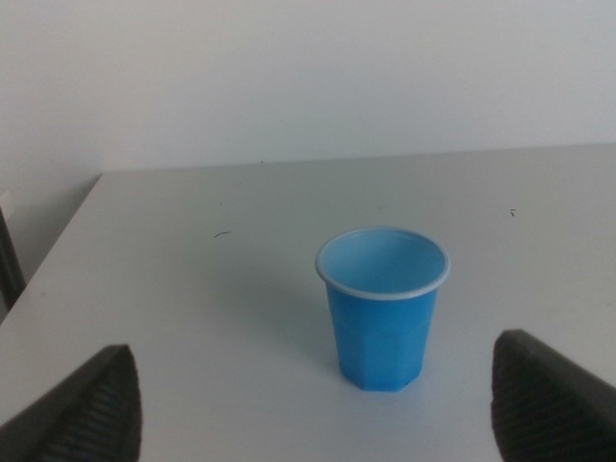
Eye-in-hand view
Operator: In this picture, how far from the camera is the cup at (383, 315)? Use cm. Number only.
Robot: 30.2
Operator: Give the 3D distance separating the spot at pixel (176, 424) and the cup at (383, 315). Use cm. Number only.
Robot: 13.2
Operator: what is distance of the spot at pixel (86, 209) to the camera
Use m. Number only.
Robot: 0.577
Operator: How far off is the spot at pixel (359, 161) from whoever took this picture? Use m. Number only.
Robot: 0.653
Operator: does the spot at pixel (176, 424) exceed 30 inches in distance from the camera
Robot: no
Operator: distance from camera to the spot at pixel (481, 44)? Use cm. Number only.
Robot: 59.3
